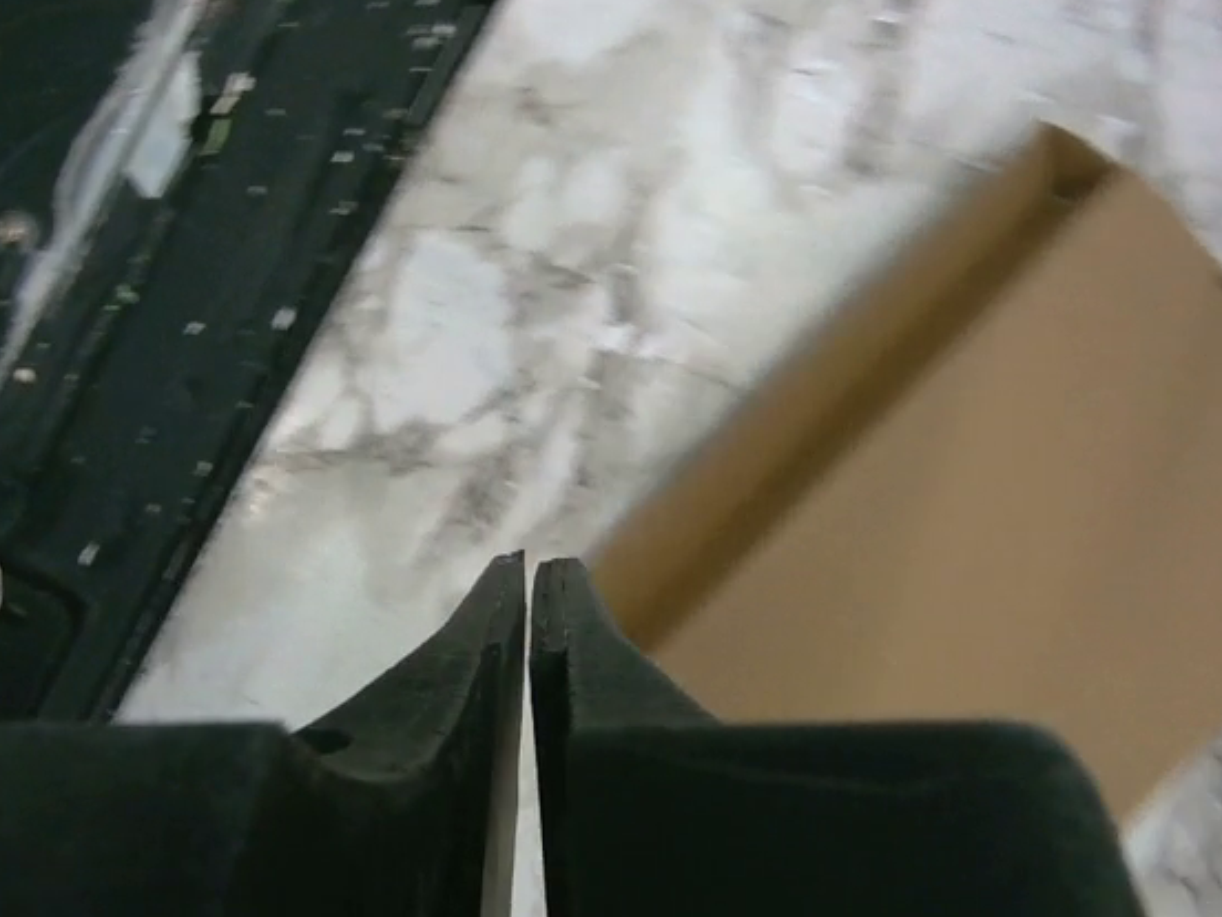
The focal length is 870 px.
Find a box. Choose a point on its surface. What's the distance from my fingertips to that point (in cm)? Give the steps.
Where the fingertips would meet: at (533, 571), depth ≈ 14.9 cm
Box: at (995, 503), depth ≈ 22.8 cm
Ahead = object depth − fingertip depth = 22.8 − 14.9 = 7.9 cm
Right of the fingertips ≈ 11.8 cm
Down from the fingertips ≈ -0.8 cm
Straight-line distance = √(ahead² + right² + down²) = √(7.9² + 11.8² + (-0.8)²) = 14.2 cm
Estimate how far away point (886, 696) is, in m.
0.229
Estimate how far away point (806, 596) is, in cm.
22.6
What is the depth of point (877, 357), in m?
0.249
